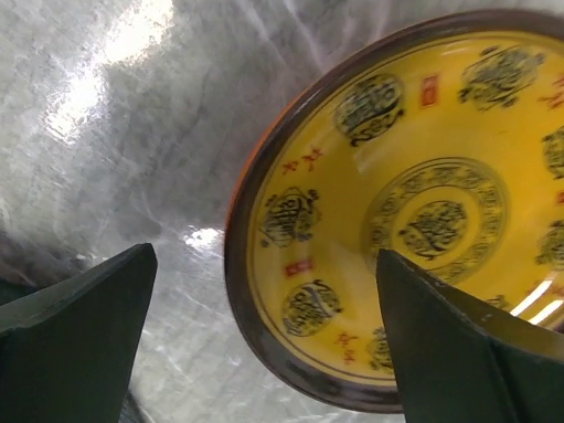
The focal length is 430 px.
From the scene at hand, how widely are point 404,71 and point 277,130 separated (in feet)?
0.13

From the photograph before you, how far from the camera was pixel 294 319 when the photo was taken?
0.524ft

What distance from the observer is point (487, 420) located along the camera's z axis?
0.07 m

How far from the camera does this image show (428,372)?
9.7 cm

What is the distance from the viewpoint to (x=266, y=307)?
15.2cm

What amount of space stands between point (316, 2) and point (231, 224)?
7.6 centimetres

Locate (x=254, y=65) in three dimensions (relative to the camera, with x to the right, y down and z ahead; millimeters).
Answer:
(-9, -48, 143)

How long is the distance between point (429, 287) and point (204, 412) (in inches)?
5.65

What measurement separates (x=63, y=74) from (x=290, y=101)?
7.4cm

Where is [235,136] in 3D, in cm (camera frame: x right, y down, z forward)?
(-1.6, -2.6, 15.1)

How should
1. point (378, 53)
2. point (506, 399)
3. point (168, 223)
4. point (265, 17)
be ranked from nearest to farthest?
point (506, 399), point (378, 53), point (265, 17), point (168, 223)

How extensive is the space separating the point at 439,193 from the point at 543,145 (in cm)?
3.8

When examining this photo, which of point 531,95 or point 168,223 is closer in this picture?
point 531,95

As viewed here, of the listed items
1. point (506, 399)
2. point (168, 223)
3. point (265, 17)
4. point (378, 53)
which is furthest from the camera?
point (168, 223)

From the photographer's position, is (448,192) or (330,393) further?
(330,393)

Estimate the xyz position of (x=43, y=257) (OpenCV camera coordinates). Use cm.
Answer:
(-8.9, 1.7, 16.0)

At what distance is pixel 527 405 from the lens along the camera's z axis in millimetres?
59

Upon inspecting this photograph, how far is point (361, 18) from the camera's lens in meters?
0.14

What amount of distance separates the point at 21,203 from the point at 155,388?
9.8 cm

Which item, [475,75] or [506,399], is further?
[475,75]

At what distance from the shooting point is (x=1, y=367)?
70 millimetres

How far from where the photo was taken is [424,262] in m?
0.16

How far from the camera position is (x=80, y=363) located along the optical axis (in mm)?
96
